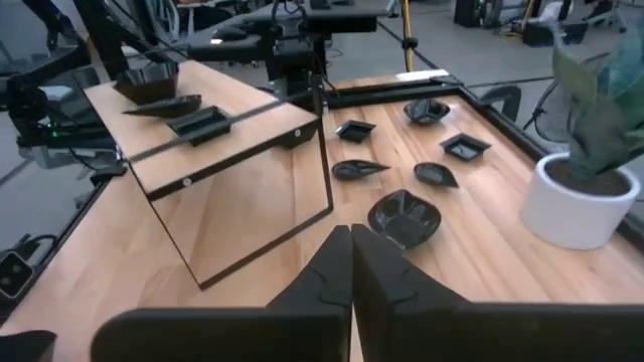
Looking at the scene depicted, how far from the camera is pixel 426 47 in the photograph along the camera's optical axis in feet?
13.19

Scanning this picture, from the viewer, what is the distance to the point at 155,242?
1.457 feet

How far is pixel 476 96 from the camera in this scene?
2.264 ft

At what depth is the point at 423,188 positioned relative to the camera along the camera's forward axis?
488 millimetres

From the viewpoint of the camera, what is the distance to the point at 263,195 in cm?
50.7

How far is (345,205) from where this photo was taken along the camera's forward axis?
18.54 inches

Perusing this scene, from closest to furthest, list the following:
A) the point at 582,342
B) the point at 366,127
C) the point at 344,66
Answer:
the point at 582,342 → the point at 366,127 → the point at 344,66

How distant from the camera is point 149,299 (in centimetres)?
37.0

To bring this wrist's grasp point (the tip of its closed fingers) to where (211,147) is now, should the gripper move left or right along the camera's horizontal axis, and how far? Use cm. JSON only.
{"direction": "left", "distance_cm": 12.2}

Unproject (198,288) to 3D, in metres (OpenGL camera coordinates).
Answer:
(-0.140, -0.121, -0.377)

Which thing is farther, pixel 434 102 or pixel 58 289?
pixel 434 102

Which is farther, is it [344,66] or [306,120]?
[344,66]

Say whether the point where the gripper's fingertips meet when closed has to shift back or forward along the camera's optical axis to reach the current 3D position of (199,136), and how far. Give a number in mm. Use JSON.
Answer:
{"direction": "forward", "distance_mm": 229}

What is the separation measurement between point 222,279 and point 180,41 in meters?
1.08

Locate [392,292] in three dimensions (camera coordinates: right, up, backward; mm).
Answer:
(14, -21, -64)

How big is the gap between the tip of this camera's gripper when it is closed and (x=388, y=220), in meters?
0.30

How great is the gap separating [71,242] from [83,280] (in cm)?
9.1

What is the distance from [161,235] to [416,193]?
1.210ft

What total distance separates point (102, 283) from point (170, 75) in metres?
0.29

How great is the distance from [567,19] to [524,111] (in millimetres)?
2177

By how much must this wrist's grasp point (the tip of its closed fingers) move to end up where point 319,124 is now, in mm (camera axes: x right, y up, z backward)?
(-11, 87, -270)

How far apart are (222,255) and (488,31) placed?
5.10 meters

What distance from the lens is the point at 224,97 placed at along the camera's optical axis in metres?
0.45

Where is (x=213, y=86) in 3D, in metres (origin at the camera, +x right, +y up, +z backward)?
(-0.159, 0.145, -0.490)

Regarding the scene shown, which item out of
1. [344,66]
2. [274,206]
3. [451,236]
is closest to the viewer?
[451,236]

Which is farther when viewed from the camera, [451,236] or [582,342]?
[451,236]

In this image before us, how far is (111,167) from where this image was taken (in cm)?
61.4
